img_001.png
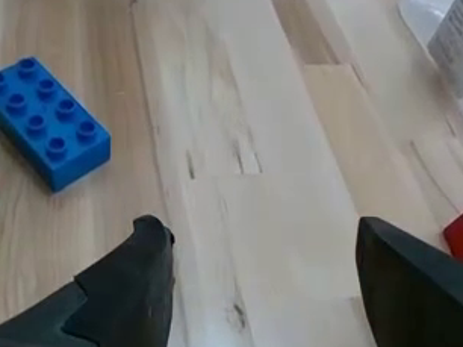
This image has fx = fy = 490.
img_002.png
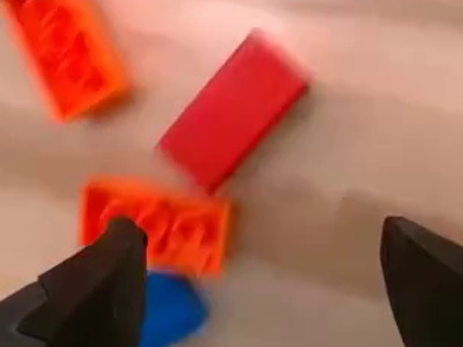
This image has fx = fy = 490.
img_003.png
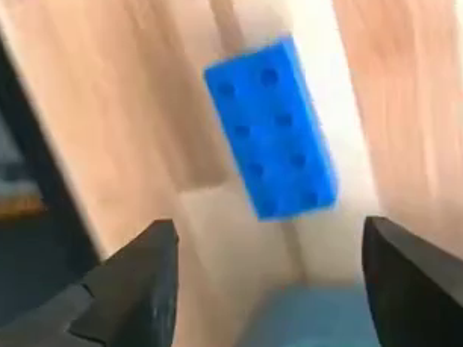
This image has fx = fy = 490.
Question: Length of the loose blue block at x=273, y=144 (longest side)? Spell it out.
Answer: seven centimetres

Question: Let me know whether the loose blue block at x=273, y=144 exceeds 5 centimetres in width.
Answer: no

